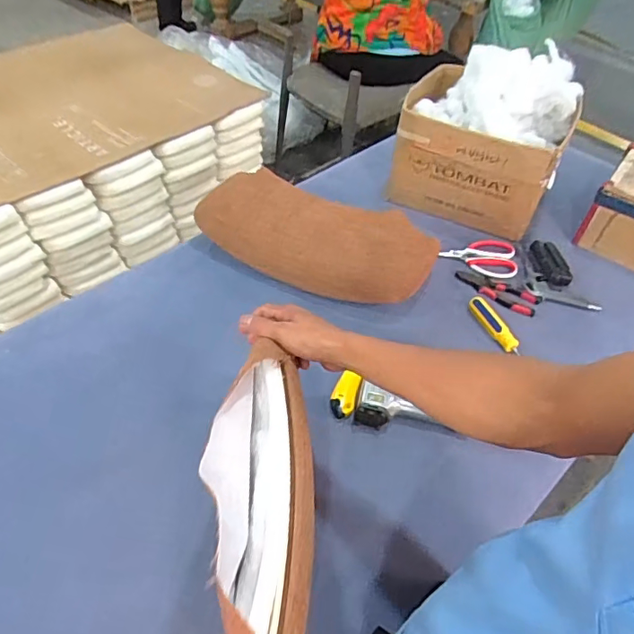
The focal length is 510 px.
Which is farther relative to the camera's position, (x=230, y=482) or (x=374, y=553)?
(x=374, y=553)

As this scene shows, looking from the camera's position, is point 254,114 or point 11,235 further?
point 254,114

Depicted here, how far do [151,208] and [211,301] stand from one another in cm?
101.0

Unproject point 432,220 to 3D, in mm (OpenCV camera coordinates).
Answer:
(234, -190, 1068)

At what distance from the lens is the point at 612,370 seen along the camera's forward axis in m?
0.40

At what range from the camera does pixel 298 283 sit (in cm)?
90.9

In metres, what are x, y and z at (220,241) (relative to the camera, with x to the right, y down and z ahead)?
(-0.183, -0.137, 0.984)

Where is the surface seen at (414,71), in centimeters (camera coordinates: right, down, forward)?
(38.3, -95.2, 214.5)

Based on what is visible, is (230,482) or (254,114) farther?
(254,114)

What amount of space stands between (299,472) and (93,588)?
11.62 inches

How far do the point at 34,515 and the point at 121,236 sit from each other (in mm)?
1293

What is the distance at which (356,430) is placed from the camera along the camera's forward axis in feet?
2.41

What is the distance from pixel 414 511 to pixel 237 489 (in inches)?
12.26

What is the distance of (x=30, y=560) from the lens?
1.813ft

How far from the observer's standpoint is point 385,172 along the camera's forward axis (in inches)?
48.68

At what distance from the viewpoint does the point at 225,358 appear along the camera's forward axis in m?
0.81

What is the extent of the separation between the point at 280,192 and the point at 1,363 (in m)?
0.57

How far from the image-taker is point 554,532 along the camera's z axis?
32.5 centimetres

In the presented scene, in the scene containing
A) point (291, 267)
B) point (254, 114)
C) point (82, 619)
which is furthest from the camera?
point (254, 114)

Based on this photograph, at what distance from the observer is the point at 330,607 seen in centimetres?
56.4

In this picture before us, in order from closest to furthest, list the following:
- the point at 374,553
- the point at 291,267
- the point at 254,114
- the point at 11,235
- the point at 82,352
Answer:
the point at 374,553 < the point at 82,352 < the point at 291,267 < the point at 11,235 < the point at 254,114

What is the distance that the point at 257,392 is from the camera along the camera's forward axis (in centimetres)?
53.6

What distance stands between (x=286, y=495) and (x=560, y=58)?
0.87 metres
